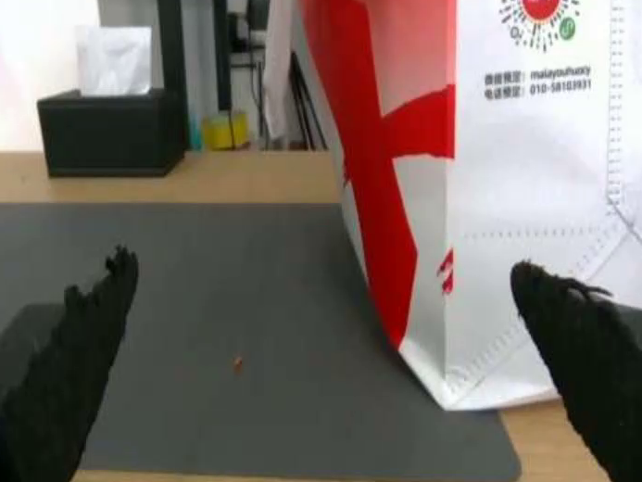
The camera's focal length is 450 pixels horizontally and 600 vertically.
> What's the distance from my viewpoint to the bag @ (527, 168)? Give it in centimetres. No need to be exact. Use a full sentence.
From the viewpoint of this photo, the bag @ (527, 168) is 27 centimetres away.
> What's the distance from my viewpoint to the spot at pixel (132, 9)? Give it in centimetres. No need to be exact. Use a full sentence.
From the viewpoint of this photo, the spot at pixel (132, 9) is 94 centimetres away.
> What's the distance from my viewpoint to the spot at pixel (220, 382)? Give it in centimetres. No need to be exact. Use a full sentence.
From the viewpoint of this photo, the spot at pixel (220, 382) is 34 centimetres away.
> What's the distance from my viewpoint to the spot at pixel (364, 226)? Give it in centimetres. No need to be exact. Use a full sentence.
From the viewpoint of this photo, the spot at pixel (364, 226) is 34 centimetres away.
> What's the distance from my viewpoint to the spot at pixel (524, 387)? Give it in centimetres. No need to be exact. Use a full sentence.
From the viewpoint of this photo, the spot at pixel (524, 387) is 30 centimetres away.
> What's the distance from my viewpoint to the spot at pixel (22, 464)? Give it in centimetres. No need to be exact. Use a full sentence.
From the viewpoint of this photo, the spot at pixel (22, 464) is 7 centimetres away.
